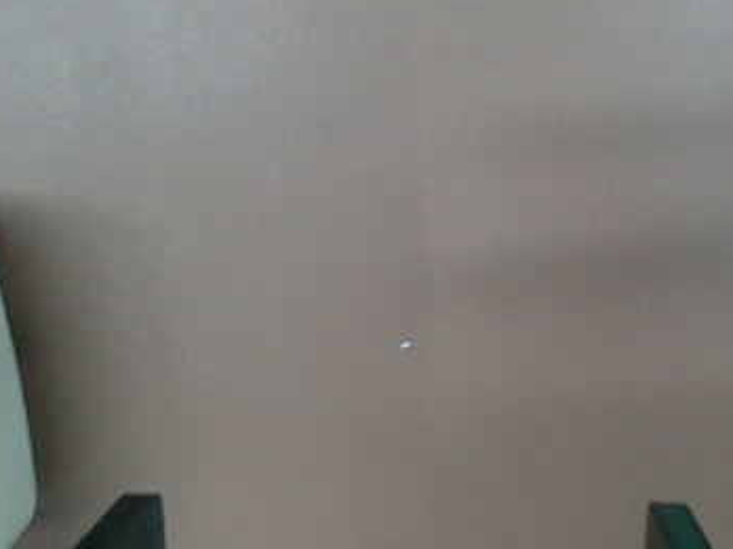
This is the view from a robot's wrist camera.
From where the camera is, is the spot at (196, 531) the more distant one compared to the spot at (531, 36)? True or false?
True
What is the depth value of the spot at (258, 186) in cm? Roughly is fine. Leave out the unit.
54
What's the range from the camera to the spot at (487, 245) in cm? Roughly is fine. Leave out the unit.
54
What's the distance between the spot at (487, 245) and the spot at (249, 116) in cm? Roughly is fine. Leave out the unit.
18
